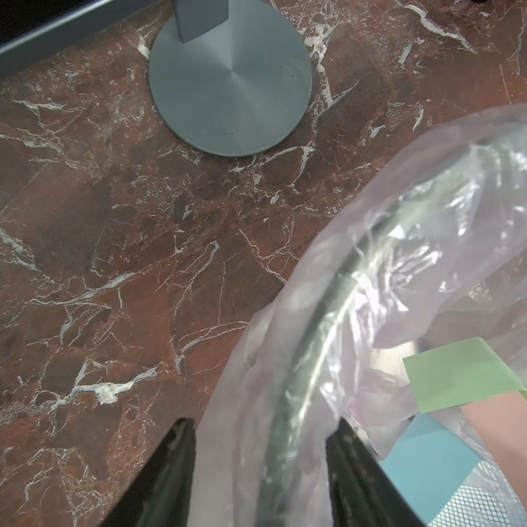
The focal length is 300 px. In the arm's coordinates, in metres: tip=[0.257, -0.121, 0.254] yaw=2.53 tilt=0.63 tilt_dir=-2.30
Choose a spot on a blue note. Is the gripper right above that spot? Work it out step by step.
Blue note: pixel (427, 461)
Spot straight below the gripper: (259, 428)
Error right in the picture ≈ 0.147 m
Error up in the picture ≈ -0.078 m
Picture right, in the arm's axes = (cos(yaw), sin(yaw)) = (cos(2.53), sin(2.53)) = (-0.819, 0.574)
Picture up, in the arm's axes = (-sin(yaw), cos(yaw)) = (-0.574, -0.819)
Move = error right × picture right + error up × picture up = 0.147 × (-0.819, 0.574) + (-0.078) × (-0.574, -0.819) = (-0.076, 0.148) m
Goal = tip + move = (0.257, -0.121) + (-0.076, 0.148) = (0.181, 0.027) m
Distance to move = √((-0.076)² + 0.148²) = 0.166 m
Lined up (within 0.02 m)? 0.166 ≥ 0.02, so no
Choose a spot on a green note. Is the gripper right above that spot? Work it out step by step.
Green note: pixel (458, 381)
Spot straight below the gripper: (259, 428)
Error right in the picture ≈ 0.143 m
Error up in the picture ≈ -0.009 m (measured in the arm's xy plane; from this camera angle, the point appears above the landing spot)
Picture right, in the arm's axes = (cos(yaw), sin(yaw)) = (cos(2.53), sin(2.53)) = (-0.819, 0.574)
Picture up, in the arm's axes = (-sin(yaw), cos(yaw)) = (-0.574, -0.819)
Move = error right × picture right + error up × picture up = 0.143 × (-0.819, 0.574) + (-0.009) × (-0.574, -0.819) = (-0.112, 0.089) m
Goal = tip + move = (0.257, -0.121) + (-0.112, 0.089) = (0.145, -0.032) m
Distance to move = √((-0.112)² + 0.089²) = 0.143 m
Lined up (within 0.02 m)? 0.143 ≥ 0.02, so no
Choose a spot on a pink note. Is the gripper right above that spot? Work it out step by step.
Pink note: pixel (509, 438)
Spot straight below the gripper: (259, 428)
Error right in the picture ≈ 0.163 m
Error up in the picture ≈ -0.039 m
Picture right, in the arm's axes = (cos(yaw), sin(yaw)) = (cos(2.53), sin(2.53)) = (-0.819, 0.574)
Picture up, in the arm's axes = (-sin(yaw), cos(yaw)) = (-0.574, -0.819)
Move = error right × picture right + error up × picture up = 0.163 × (-0.819, 0.574) + (-0.039) × (-0.574, -0.819) = (-0.111, 0.126) m
Goal = tip + move = (0.257, -0.121) + (-0.111, 0.126) = (0.146, 0.005) m
Distance to move = √((-0.111)² + 0.126²) = 0.168 m
Lined up (within 0.02 m)? 0.168 ≥ 0.02, so no
